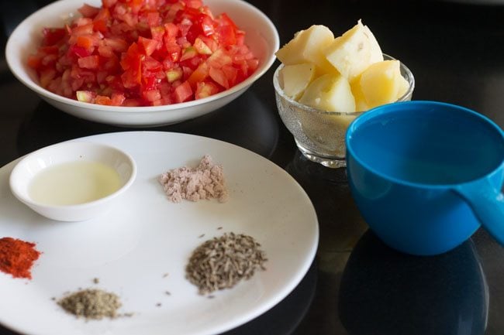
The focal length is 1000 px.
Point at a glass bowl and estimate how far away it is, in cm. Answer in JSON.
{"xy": [322, 123], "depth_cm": 64.1}
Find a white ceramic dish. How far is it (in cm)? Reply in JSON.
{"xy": [67, 157], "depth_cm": 65.4}
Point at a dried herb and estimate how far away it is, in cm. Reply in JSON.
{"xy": [224, 262], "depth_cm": 58.1}
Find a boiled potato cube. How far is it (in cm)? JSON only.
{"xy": [308, 47], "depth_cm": 63.4}
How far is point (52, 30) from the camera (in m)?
0.795
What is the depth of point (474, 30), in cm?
86.0
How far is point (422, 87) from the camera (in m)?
0.772
